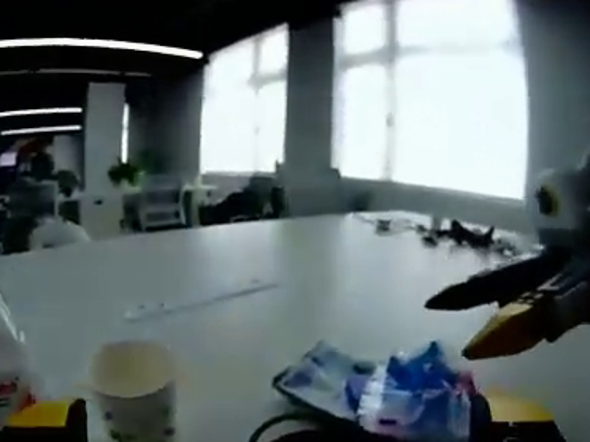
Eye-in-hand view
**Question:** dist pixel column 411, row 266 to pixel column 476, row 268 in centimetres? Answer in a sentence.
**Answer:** That's roughly 20cm.

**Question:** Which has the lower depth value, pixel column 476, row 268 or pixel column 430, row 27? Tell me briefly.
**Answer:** Pixel column 476, row 268, I think.

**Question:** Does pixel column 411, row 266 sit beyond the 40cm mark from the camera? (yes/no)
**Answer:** Yes

